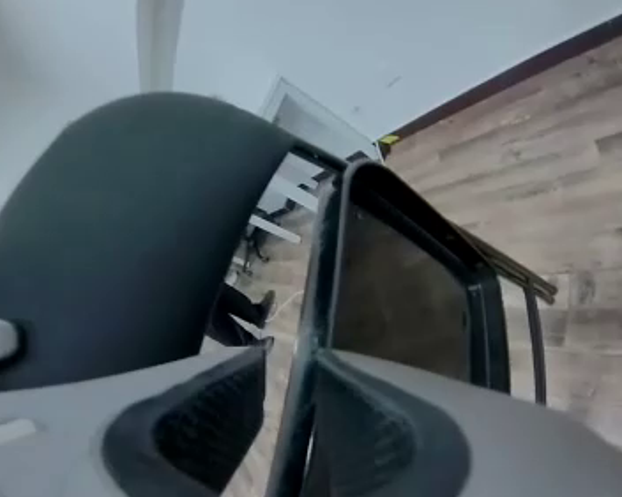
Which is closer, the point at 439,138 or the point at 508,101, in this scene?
the point at 508,101

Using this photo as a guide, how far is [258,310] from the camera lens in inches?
82.99

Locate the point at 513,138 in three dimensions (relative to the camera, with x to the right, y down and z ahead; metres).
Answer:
(0.764, -0.387, 0.822)

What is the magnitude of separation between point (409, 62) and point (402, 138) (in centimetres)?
50.4

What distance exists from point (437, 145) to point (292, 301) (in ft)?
4.341

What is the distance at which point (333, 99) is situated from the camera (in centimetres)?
128.8

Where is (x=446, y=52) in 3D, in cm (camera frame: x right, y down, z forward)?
(55.5, -76.1, 84.1)

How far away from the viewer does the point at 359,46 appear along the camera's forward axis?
3.086 feet

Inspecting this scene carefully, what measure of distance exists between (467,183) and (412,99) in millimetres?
503

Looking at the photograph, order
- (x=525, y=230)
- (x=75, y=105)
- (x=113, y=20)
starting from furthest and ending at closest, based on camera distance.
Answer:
1. (x=75, y=105)
2. (x=113, y=20)
3. (x=525, y=230)

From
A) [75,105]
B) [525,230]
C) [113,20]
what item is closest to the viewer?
[525,230]

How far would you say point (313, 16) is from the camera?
2.792ft

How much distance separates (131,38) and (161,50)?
255 millimetres

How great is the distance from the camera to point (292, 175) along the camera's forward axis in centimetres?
220.3

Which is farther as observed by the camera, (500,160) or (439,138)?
(439,138)

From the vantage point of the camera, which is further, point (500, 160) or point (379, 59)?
point (379, 59)

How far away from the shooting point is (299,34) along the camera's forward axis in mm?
947

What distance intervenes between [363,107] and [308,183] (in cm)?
101.1

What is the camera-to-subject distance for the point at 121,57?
1068mm

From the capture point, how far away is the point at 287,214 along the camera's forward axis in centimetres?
255.2

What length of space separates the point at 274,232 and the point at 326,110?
977mm

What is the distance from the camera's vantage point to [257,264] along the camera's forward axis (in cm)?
277.3

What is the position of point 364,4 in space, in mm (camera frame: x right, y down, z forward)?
(218, -893, 750)
